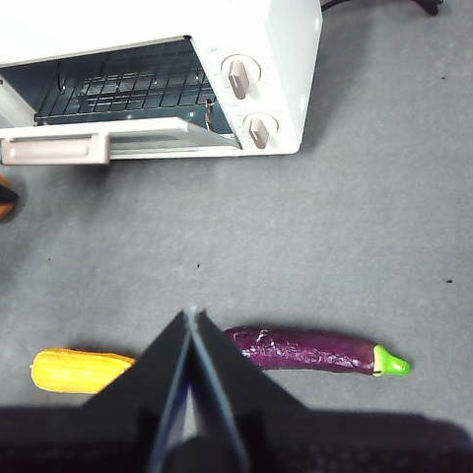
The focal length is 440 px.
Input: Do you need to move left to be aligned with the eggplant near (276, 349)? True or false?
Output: False
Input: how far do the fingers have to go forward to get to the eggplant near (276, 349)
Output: The eggplant near (276, 349): 0.214 m.
